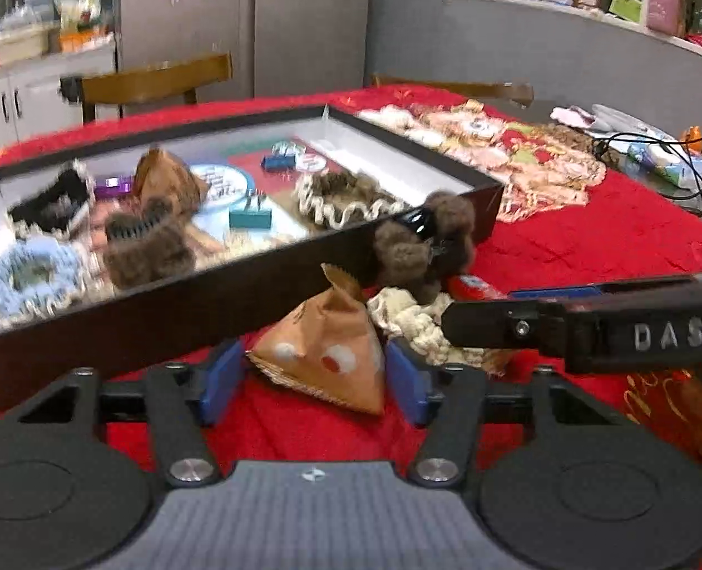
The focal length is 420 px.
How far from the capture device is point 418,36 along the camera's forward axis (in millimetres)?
1278

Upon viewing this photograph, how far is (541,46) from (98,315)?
3.975ft

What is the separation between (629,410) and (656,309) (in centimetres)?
9.9

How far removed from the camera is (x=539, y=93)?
3.265 ft

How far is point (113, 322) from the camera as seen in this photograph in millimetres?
138

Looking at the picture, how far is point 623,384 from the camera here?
0.562 feet

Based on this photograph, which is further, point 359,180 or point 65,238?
point 359,180

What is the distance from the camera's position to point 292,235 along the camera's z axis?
0.244 metres

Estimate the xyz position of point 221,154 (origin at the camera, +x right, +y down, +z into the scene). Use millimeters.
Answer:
(-111, -112, 334)

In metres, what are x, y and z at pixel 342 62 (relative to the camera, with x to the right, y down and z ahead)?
(-0.019, -0.838, 1.418)

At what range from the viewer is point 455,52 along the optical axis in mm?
1183

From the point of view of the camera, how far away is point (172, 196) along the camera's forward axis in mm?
212

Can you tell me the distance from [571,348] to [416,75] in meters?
1.467

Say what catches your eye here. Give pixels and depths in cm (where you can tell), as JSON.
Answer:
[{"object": "orange-brown triangular packet", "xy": [324, 350], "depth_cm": 14.4}, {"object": "cream lace scrunchie", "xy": [407, 317]}, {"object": "shallow black box", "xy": [183, 314], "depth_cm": 15.6}]

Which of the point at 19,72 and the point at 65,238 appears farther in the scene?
the point at 19,72

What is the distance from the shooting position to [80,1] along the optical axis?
1154 millimetres

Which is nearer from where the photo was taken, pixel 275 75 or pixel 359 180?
pixel 359 180

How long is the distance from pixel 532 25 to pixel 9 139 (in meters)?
1.883
